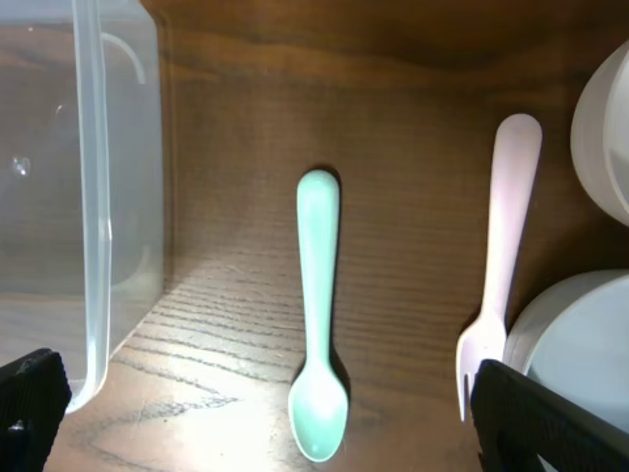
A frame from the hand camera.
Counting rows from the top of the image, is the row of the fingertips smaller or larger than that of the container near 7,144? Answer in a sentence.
The row number is larger for the fingertips.
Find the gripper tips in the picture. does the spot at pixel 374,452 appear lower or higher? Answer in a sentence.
The spot at pixel 374,452 is lower in the picture.
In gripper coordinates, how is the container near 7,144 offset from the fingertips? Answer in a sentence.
In the end effector's own frame, reaching the container near 7,144 takes a move of 15.1 cm to the left, 1.6 cm up and 17.4 cm forward.
